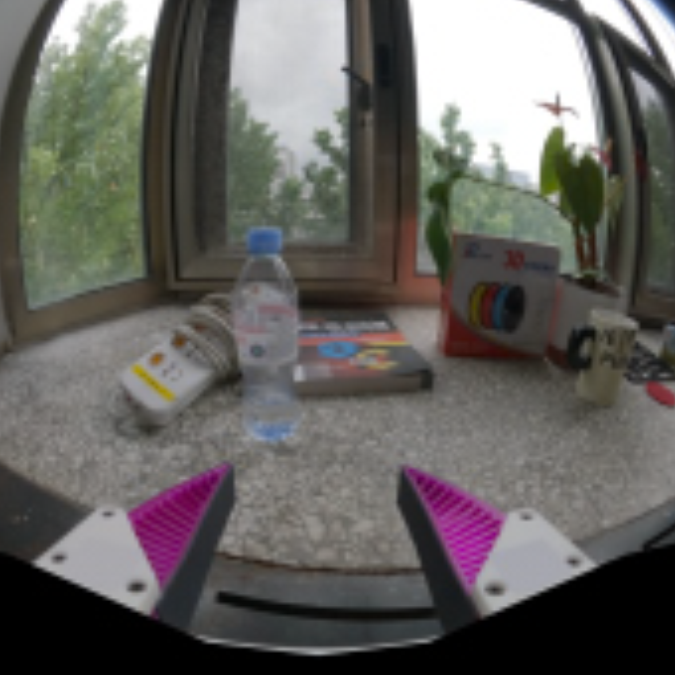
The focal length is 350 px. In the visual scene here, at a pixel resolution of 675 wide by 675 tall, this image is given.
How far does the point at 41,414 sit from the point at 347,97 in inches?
37.48

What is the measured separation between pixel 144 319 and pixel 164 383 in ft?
1.47

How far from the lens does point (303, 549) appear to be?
8.84 inches

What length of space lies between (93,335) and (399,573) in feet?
2.42

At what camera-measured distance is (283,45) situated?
676 mm

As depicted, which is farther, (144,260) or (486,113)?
(144,260)

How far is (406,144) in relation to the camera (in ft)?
2.17

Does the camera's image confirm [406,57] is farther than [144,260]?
No

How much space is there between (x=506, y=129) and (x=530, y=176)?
146 millimetres

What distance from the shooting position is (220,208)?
0.84 m

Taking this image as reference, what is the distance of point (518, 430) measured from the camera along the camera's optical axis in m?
0.37

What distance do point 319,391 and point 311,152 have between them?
0.64m

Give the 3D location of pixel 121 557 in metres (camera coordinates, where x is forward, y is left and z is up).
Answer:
(0.066, 0.058, -0.061)

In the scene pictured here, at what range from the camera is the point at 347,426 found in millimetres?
387

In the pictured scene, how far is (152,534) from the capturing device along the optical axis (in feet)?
0.28

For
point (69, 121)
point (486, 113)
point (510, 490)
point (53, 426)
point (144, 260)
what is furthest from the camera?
point (144, 260)

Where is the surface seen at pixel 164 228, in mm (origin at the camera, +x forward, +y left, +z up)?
(759, 426, 274)

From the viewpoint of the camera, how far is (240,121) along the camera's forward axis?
0.76 meters

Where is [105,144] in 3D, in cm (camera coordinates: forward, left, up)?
(63.2, 58.6, 50.0)

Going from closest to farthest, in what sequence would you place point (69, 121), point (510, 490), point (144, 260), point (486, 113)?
1. point (510, 490)
2. point (69, 121)
3. point (486, 113)
4. point (144, 260)

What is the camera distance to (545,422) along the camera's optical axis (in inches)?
15.02

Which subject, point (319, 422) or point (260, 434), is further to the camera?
point (319, 422)

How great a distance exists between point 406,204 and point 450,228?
0.938ft
